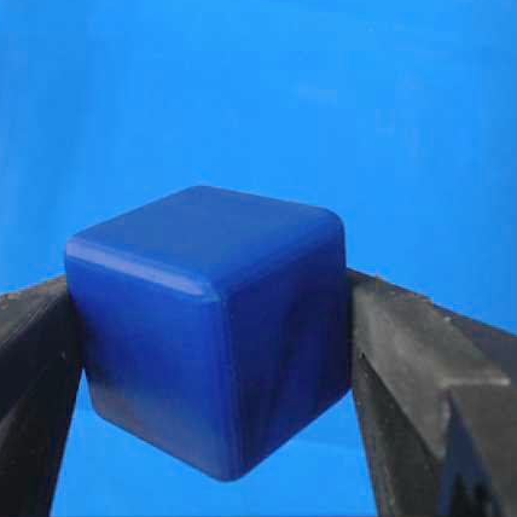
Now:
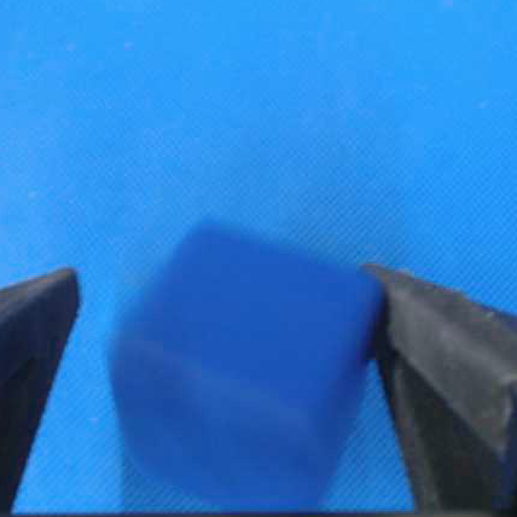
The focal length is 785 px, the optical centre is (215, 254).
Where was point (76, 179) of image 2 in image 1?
[133, 198]
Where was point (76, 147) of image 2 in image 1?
[134, 185]
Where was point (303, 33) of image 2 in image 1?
[239, 150]
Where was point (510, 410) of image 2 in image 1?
on the gripper
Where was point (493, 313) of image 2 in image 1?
on the gripper
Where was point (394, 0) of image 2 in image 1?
[280, 141]
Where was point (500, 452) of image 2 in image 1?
on the gripper
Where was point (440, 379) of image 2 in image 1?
on the gripper
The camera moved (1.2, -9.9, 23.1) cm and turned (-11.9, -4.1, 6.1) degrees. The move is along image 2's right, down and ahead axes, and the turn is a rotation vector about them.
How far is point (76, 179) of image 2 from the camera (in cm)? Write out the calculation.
In image 1: (133, 198)
Lens distortion: small
Corrected for the turn = (133, 198) rotated by (11.9, 4.1, -6.1) degrees = (173, 37)
Shift in y = 37 − 179 = -142 px
Pixels from centre = 37 − 254 = -217 px
Depth = (focal length × move down − pixels from centre × move ahead) / shift = (785 × (-9.9) − (-217) × 23.1) / (-142) = (-7771.5 − (-5012.7)) / (-142) = -2758.8 / (-142) = 19.4 cm
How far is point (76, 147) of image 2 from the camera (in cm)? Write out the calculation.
In image 1: (134, 185)
Lens distortion: small
Corrected for the turn = (134, 185) rotated by (11.9, 4.1, -6.1) degrees = (172, 23)
Shift in y = 23 − 147 = -124 px
Pixels from centre = 23 − 254 = -231 px
Depth = (focal length × move down − pixels from centre × move ahead) / shift = (785 × (-9.9) − (-231) × 23.1) / (-124) = (-7771.5 − (-5336.1)) / (-124) = -2435.4 / (-124) = 19.6 cm
